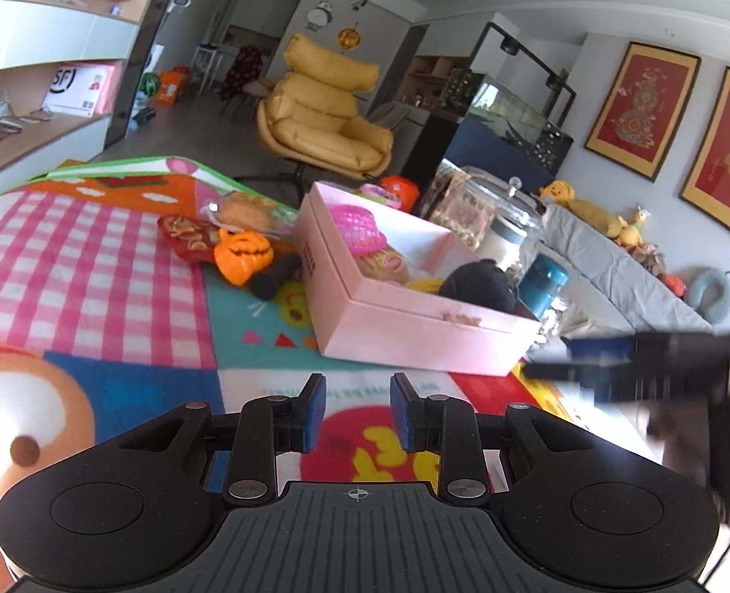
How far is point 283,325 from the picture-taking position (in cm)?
26.7

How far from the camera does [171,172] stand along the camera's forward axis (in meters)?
0.403

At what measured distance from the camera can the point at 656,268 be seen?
157.4 cm

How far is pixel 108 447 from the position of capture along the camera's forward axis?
0.204 ft

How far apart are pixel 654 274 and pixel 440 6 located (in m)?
4.379

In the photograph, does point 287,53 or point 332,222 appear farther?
point 287,53

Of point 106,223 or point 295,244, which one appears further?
point 295,244

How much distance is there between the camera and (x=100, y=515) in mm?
43

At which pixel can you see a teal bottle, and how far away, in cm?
(547,282), 50.3 cm

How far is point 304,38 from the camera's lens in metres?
1.878

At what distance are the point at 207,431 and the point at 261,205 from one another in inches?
10.67

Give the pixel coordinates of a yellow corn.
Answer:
(425, 286)

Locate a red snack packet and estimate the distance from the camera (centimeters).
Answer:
[190, 233], 27.9 centimeters

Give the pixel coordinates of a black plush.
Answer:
(480, 282)

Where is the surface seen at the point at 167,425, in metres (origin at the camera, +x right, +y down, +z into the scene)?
(-0.050, 0.033, 0.080)

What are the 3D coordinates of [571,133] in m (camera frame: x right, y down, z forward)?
(1.599, -1.246, 2.339)

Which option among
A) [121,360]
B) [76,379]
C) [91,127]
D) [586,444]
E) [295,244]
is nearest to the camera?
[586,444]

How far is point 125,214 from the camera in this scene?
0.939 ft

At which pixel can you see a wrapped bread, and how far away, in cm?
[247, 216], 30.0 cm

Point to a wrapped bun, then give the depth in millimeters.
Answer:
(388, 263), 365 millimeters

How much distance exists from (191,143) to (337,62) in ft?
3.753

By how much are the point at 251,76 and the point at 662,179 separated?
363.9 cm

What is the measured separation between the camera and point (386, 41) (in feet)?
14.636
